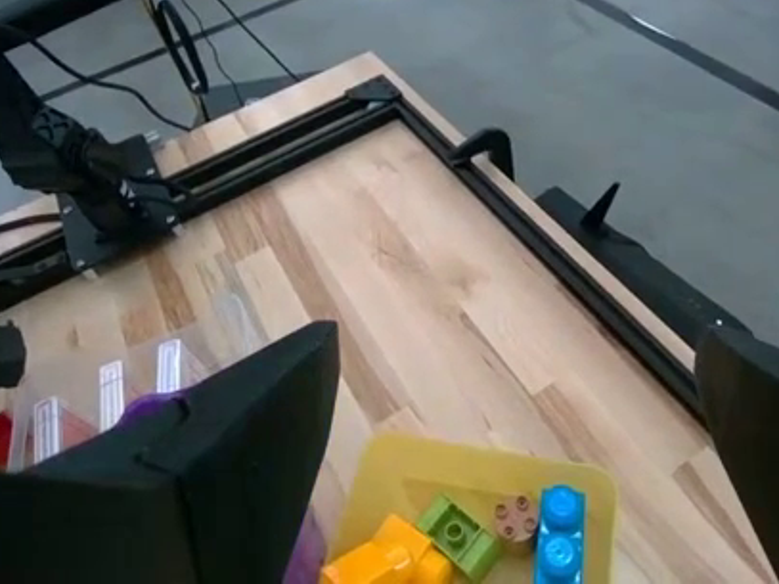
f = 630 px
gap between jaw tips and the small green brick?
Approximately 394 millimetres
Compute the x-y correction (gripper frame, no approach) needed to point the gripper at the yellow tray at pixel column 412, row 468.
49 millimetres left, then 267 millimetres down
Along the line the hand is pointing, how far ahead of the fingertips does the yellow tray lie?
Approximately 284 millimetres
